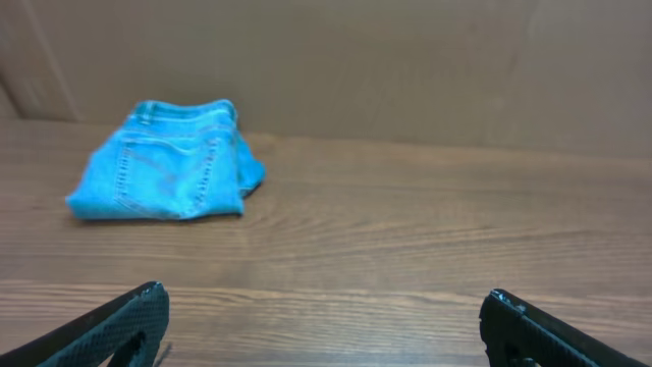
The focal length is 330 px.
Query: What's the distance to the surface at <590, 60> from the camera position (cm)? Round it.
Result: 59
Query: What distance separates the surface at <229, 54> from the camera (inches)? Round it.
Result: 22
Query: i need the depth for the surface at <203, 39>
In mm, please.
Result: 555
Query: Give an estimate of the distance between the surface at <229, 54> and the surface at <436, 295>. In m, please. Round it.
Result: 0.50
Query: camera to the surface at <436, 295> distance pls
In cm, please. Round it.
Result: 38
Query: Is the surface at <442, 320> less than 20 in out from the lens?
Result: yep
